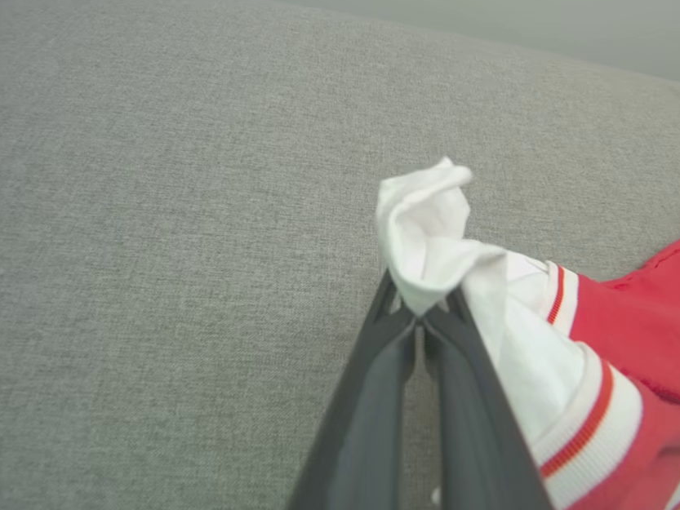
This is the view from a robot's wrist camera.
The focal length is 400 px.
So how far away from us is the surface at (328, 120) in this picture?

24.9 cm

Is the surface at (624, 41) or is the surface at (7, 432) the farther one from the camera?

The surface at (624, 41)

What's the z-distance of the surface at (584, 2) from the camera?

50.9 cm

How far does the surface at (7, 432) sit from the surface at (152, 364)?

4.8 cm

